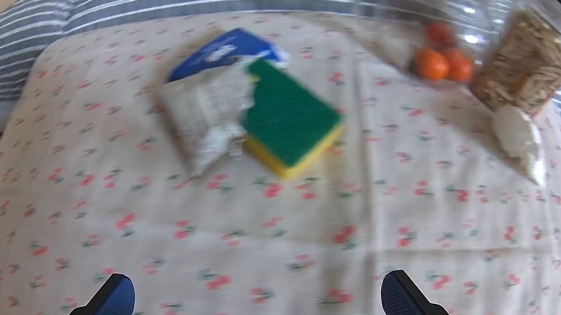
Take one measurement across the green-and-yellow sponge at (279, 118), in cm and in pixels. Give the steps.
Physical size ≈ 6.7 cm
Edges: (251, 154), (304, 87)
Apparent size = √((304 - 251)² + (154 - 87)²) = 85 px
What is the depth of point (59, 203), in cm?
20.2
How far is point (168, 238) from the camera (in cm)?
18.8
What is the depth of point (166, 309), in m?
0.16
